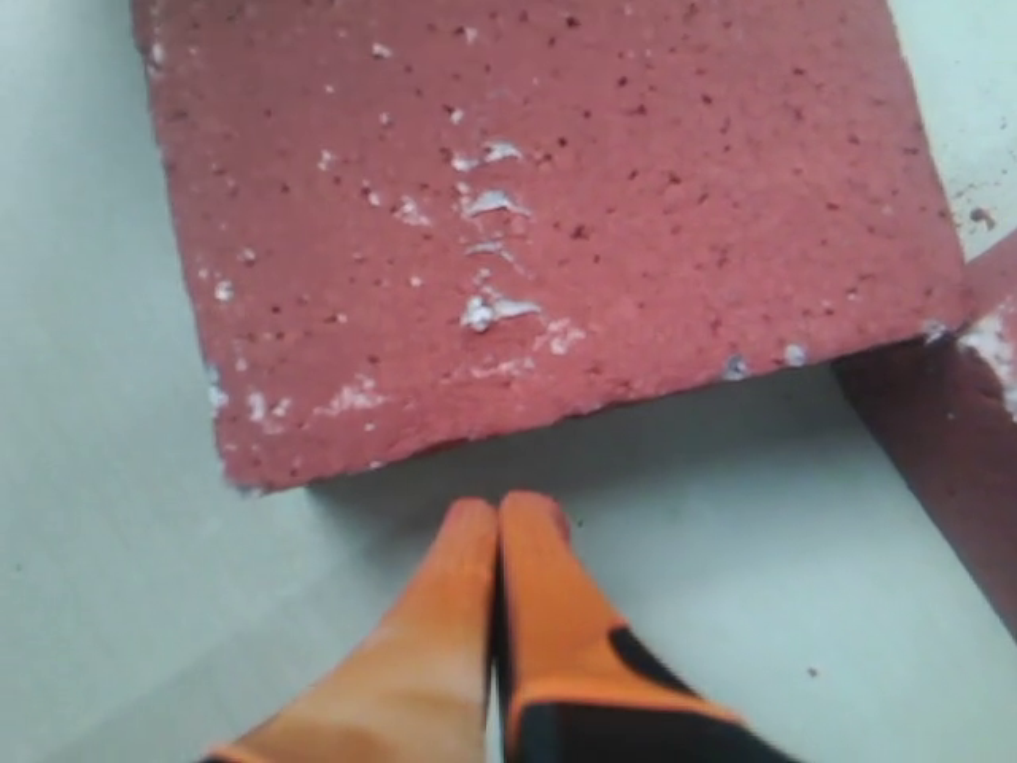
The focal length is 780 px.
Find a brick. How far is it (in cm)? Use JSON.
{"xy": [541, 224], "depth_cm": 11.5}
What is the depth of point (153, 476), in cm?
15.8
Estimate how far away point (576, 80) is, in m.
0.119
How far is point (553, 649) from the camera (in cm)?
7.6
